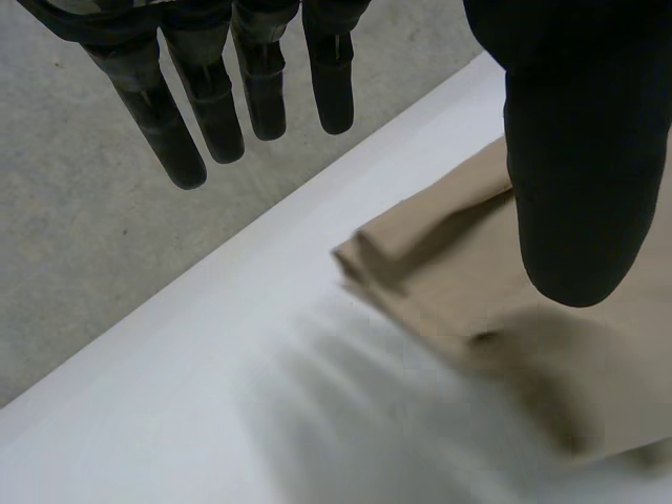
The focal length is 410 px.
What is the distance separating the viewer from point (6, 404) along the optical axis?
0.559m

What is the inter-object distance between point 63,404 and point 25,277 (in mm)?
206

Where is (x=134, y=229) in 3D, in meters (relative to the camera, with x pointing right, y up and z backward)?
(-0.296, 0.038, -0.601)

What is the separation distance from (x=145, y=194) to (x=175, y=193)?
0.139 feet

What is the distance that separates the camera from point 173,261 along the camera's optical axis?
0.634 metres

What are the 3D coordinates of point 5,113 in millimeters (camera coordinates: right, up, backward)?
(-415, 178, -512)

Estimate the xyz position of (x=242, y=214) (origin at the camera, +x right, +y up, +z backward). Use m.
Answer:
(-0.155, 0.067, -0.674)

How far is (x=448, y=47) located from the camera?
2.704 ft

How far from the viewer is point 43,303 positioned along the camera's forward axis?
56.0 centimetres

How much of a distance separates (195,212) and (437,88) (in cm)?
51.6

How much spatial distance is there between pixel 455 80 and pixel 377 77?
159 mm

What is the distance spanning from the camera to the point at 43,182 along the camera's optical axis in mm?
540

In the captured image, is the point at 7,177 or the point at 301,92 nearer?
the point at 7,177

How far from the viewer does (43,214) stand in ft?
1.789

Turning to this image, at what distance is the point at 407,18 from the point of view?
30.28 inches

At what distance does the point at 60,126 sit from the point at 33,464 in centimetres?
41.0

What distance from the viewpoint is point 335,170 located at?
0.689m

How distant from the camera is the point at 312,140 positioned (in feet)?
2.342

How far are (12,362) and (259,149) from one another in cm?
46.3
